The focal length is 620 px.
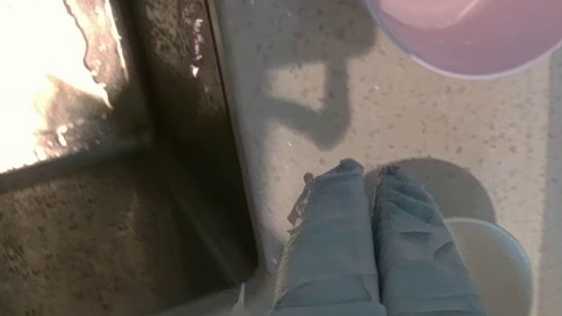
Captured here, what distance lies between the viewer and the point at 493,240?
0.950 ft

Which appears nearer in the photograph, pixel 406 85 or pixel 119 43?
pixel 406 85

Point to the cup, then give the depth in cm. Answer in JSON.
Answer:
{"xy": [503, 279], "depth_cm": 29.7}

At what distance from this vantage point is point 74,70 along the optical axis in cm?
44.6

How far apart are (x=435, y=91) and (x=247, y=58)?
93mm

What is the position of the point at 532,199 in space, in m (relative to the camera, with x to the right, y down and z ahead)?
(0.135, 0.022, 0.324)

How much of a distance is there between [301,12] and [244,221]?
4.03 inches

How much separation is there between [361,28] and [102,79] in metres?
0.238

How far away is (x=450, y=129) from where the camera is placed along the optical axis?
30.1 centimetres

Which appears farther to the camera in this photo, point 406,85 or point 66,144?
point 66,144

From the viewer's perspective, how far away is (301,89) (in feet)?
0.905

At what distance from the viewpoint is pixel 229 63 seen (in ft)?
0.867

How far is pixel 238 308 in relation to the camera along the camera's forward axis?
297mm

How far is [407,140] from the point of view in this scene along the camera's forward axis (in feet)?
0.970

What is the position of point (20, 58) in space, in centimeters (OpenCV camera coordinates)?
(-17.7, -6.7, 43.6)

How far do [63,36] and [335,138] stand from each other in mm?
243

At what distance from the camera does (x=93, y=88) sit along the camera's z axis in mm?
451
